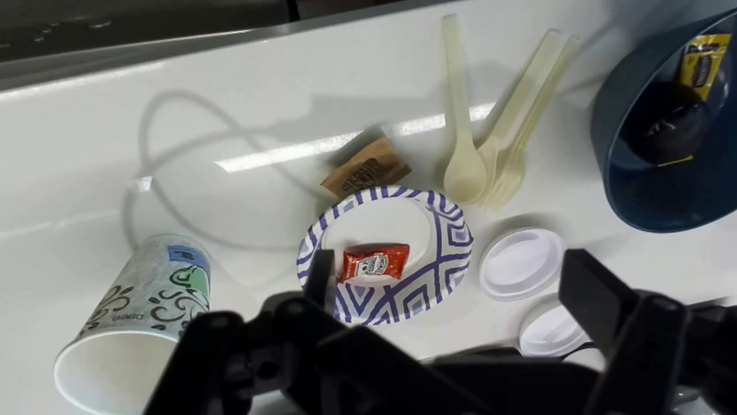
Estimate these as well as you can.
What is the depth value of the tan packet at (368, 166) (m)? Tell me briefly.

About 0.337 m from the camera.

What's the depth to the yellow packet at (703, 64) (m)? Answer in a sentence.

I'd say 0.331 m.

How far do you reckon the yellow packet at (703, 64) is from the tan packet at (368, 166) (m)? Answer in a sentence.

My estimate is 0.274 m.

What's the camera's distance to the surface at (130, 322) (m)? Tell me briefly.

Maybe 0.257 m.

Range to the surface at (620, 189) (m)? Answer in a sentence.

The depth is 0.377 m.

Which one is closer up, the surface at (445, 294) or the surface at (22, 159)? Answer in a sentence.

Pretty sure it's the surface at (22, 159).

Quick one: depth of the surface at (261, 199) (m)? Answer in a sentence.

The camera is 0.347 m from the surface at (261, 199).

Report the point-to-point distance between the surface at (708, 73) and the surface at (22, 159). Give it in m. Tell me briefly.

Looks like 0.519 m.

